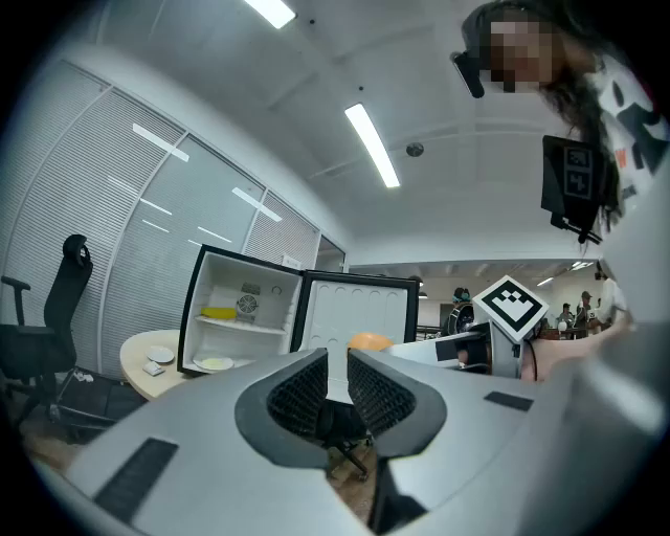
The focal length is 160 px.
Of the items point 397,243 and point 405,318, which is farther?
point 397,243

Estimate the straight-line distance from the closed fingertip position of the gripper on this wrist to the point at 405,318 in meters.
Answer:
0.429

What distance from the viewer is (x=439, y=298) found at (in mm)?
2939

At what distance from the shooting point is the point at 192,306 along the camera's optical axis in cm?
41.4

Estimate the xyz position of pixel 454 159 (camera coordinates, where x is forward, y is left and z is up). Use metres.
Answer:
(1.618, -1.629, 1.513)

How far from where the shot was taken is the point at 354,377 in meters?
0.097

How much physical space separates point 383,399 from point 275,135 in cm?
275.7

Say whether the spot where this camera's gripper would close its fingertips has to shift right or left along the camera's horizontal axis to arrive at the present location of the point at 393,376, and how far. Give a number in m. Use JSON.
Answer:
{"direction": "right", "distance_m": 0.020}

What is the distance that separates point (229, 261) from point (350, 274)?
445 mm

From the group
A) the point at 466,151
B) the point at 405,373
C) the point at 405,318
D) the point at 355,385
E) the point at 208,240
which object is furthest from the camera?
the point at 466,151

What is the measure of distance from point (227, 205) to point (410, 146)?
2.087 m

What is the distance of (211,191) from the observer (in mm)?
1236

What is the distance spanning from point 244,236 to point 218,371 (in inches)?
58.39

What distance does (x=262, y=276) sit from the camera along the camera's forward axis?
71.7 cm

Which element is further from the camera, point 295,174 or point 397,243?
point 397,243

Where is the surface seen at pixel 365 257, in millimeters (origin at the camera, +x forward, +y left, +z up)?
(2988, -559, 231)

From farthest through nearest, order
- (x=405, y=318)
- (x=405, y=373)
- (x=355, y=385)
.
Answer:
(x=405, y=318) > (x=355, y=385) > (x=405, y=373)

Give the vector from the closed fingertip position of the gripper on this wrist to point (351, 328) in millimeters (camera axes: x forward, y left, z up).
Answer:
(394, -40, -143)

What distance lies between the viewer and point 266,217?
179.7cm

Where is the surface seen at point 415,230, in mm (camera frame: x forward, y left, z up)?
(2602, -1391, 681)

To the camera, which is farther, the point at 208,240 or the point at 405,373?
the point at 208,240

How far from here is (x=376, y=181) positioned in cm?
237.7

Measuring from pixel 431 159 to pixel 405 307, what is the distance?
235.4 centimetres

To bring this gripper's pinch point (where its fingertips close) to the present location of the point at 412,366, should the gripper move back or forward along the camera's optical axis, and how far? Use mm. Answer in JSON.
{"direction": "back", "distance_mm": 36}

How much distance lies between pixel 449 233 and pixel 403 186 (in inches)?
43.12

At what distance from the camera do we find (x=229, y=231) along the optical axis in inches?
56.31

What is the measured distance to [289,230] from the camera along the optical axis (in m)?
2.102
